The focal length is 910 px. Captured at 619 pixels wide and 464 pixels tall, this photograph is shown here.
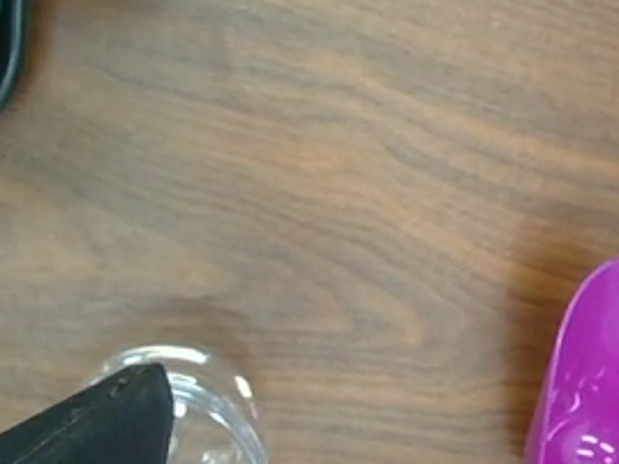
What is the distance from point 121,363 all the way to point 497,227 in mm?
158

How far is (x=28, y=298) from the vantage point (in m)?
0.36

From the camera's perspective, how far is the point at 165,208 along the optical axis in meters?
0.36

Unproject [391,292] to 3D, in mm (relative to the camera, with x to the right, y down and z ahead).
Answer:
(33, 24, 364)

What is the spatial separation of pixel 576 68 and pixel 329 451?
18.5 cm

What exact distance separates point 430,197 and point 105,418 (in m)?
0.25

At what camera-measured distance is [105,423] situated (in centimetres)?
12.5

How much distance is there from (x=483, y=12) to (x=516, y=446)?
0.591ft

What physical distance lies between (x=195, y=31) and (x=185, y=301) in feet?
0.34

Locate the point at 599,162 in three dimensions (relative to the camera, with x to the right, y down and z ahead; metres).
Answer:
(0.117, -0.028, 0.357)

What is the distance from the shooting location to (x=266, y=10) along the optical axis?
34.4 centimetres

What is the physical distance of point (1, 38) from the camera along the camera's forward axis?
34.0cm

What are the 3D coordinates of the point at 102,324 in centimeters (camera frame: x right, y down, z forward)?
(-7.8, 3.6, 36.3)

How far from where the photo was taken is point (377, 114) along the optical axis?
352mm

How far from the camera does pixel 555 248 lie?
0.36 m

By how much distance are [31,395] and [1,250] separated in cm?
5.8

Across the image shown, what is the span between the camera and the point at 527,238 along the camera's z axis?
362 millimetres

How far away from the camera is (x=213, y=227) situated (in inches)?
14.08
